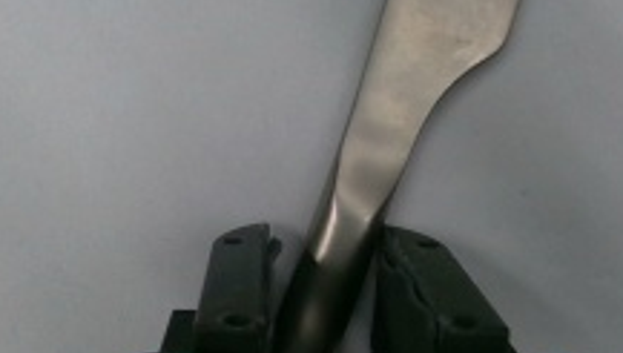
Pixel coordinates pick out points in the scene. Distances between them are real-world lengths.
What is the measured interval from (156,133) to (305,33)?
30mm

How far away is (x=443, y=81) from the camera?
0.106 metres

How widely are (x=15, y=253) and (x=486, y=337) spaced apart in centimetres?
7.9

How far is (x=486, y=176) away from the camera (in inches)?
4.29

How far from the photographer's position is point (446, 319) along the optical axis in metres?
0.069

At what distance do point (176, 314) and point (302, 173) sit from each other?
3.5cm

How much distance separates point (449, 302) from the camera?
7.3cm

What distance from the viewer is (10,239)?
0.339ft

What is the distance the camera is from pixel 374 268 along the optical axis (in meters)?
0.092

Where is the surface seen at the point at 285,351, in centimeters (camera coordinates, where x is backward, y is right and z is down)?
(-8.8, -0.4, 2.5)

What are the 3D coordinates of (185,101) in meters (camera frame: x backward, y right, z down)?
(-0.105, -0.021, -0.012)

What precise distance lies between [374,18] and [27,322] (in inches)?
3.11

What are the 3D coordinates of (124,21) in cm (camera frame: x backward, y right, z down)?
(-10.4, -3.1, -2.6)

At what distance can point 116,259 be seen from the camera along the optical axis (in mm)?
105

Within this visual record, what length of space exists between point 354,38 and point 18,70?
5.7cm

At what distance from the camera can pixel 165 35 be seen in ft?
0.343

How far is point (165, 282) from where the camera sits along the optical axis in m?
0.105

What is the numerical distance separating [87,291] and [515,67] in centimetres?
8.2
